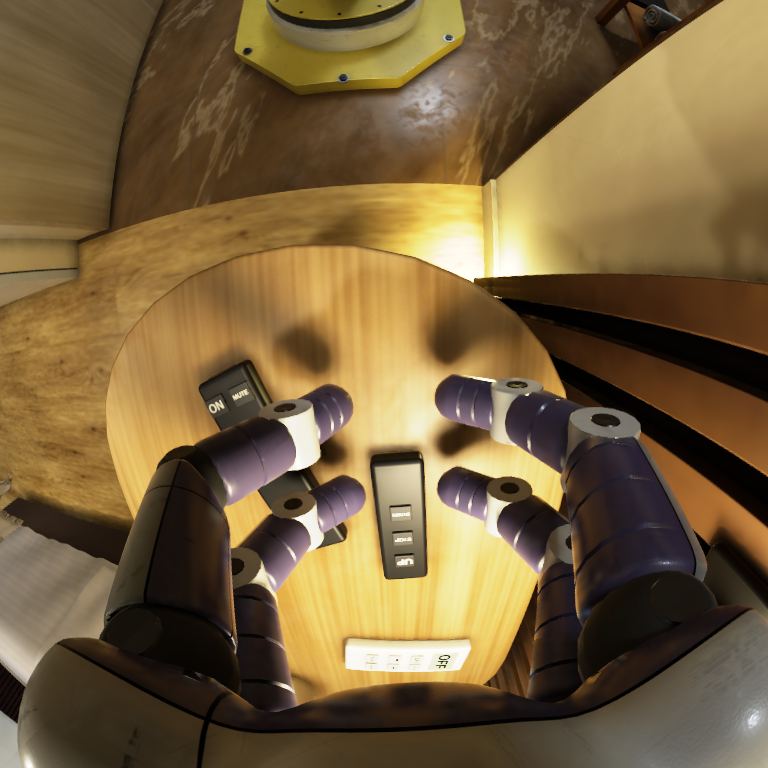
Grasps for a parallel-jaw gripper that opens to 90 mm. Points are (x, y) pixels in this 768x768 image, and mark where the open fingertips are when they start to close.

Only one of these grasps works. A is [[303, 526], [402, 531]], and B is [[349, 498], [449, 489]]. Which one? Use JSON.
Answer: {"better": "B", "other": "finger_hits_object"}

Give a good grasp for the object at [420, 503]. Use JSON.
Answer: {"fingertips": [[363, 520], [439, 514]]}

